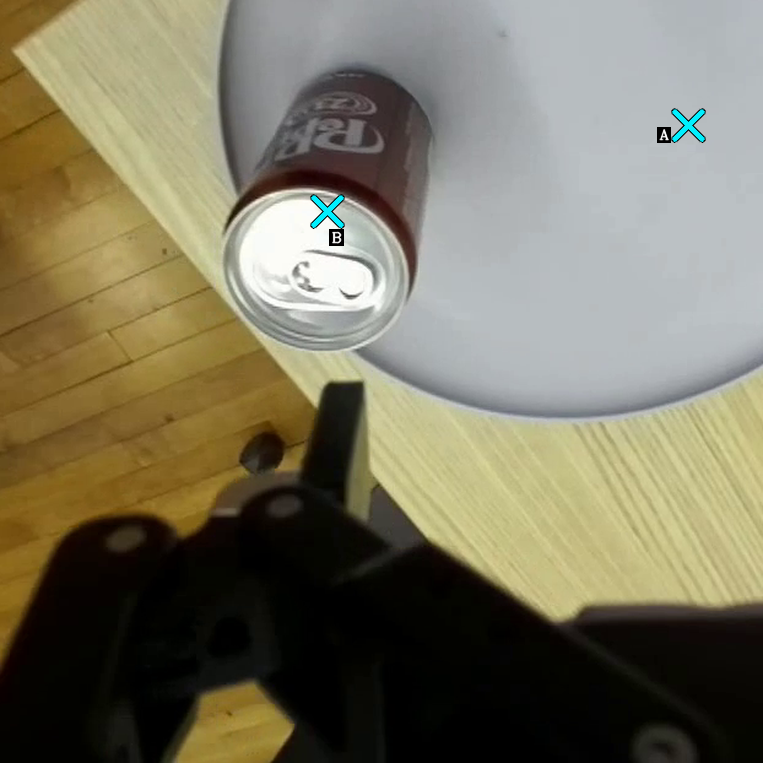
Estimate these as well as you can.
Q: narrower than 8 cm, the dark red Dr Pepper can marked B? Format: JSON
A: {"result": true}
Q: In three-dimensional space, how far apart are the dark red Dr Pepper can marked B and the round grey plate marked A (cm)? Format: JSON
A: {"result_cm": 15.9}
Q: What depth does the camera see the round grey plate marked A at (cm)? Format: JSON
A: {"result_cm": 33.6}
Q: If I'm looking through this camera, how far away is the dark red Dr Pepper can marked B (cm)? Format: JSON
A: {"result_cm": 24.5}
